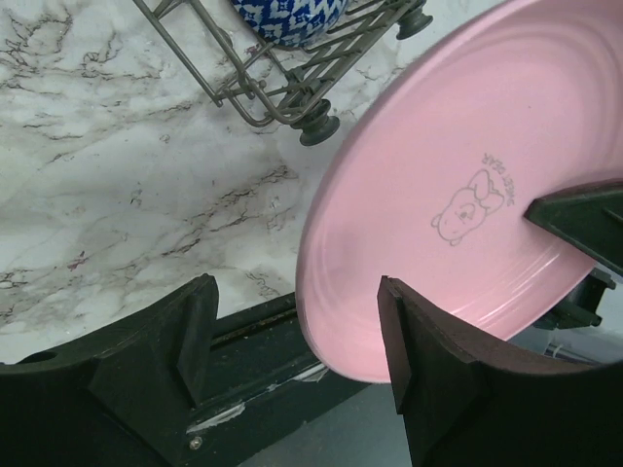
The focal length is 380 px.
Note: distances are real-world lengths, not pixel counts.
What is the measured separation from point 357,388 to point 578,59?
15.00 inches

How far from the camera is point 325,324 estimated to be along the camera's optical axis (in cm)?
16.8

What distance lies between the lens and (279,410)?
377 millimetres

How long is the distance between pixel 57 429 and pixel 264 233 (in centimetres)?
27.7

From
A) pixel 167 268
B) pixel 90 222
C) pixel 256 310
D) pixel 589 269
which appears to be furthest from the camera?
pixel 256 310

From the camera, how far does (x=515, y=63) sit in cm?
14.7

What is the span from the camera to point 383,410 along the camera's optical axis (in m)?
0.48

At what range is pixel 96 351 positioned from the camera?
77 millimetres

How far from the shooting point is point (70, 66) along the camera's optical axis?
0.758 ft

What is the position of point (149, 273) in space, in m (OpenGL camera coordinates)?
(-0.122, -0.026, -0.281)

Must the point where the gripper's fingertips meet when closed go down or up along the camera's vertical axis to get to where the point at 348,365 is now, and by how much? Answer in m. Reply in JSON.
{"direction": "down", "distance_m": 0.043}

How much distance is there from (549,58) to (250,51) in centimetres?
21.7

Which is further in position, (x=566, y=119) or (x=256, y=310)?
(x=256, y=310)

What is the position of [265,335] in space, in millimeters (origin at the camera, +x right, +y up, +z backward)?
(-46, -90, -356)

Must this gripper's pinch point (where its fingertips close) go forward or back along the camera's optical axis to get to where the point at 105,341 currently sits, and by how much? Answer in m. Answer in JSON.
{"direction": "back", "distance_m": 0.066}

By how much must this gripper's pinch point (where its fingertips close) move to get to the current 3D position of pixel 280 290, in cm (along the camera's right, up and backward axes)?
(-2.5, -3.0, -20.6)

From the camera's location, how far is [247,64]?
0.29 metres

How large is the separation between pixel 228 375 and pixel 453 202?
9.96 inches

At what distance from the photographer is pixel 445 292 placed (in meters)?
0.21

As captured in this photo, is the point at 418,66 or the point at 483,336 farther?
the point at 418,66

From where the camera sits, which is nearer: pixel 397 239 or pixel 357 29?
pixel 397 239

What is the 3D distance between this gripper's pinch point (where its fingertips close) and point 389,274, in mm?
58

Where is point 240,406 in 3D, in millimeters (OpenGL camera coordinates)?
(-68, -154, -348)

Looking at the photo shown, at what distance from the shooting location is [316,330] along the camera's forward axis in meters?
0.16

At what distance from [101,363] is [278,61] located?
0.29 meters

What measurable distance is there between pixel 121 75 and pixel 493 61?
0.736 feet

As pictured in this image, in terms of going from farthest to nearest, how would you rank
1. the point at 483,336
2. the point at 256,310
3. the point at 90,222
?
the point at 256,310
the point at 90,222
the point at 483,336
